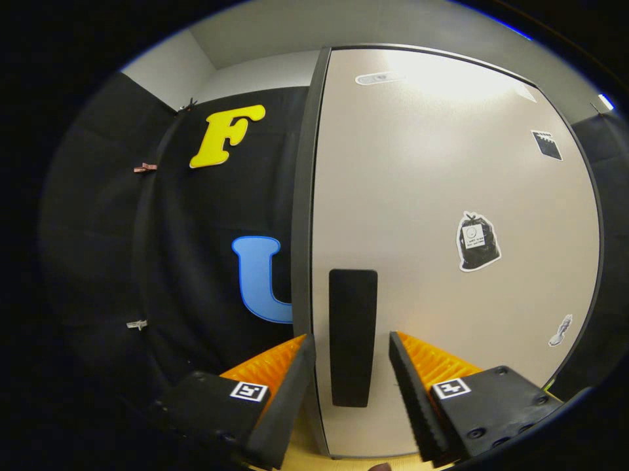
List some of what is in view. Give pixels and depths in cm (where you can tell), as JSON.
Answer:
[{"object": "cabinet door", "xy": [444, 197], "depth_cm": 18.1}, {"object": "black handle", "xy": [352, 337]}, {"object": "shoe cabinet", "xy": [451, 229], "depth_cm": 18.1}]

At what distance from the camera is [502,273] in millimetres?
145

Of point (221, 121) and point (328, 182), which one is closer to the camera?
point (328, 182)

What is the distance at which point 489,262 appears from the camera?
0.539 feet

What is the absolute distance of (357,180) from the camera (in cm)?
18.3

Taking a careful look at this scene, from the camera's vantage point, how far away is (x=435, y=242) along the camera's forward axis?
0.18 metres

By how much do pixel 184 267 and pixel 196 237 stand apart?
14.8 centimetres

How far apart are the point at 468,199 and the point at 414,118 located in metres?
0.12

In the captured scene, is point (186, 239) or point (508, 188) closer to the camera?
point (508, 188)

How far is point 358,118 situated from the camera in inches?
7.65

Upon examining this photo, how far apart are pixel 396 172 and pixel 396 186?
0.66 inches

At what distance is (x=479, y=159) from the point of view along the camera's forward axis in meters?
0.15

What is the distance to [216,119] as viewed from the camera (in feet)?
2.55

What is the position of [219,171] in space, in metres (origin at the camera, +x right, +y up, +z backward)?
(-0.390, 0.286, -0.744)

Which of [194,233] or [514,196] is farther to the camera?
[194,233]

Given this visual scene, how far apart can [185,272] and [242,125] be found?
718mm

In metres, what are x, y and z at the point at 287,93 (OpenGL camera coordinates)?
(-0.162, 0.740, -0.748)

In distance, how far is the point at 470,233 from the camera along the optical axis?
0.18m
